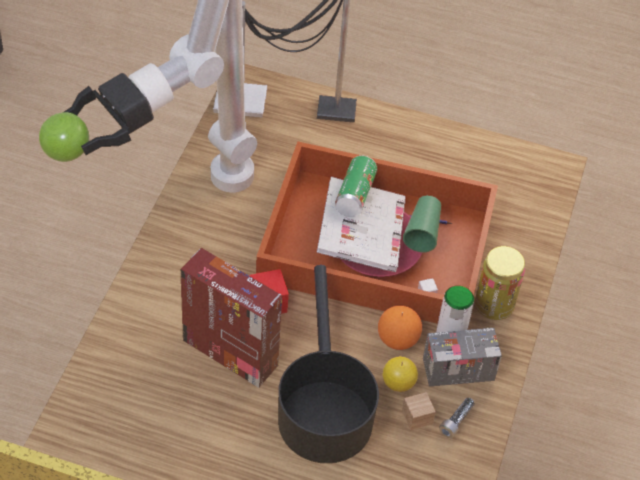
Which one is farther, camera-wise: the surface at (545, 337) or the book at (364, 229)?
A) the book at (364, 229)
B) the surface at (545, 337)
B) the surface at (545, 337)
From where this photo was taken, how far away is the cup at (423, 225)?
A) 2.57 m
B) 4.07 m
A) 2.57 m
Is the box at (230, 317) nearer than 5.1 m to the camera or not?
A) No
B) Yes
B) Yes
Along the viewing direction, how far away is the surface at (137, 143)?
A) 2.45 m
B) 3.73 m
B) 3.73 m
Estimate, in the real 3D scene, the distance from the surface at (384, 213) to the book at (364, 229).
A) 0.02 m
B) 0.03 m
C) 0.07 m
C) 0.07 m
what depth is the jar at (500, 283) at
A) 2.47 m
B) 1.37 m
A) 2.47 m
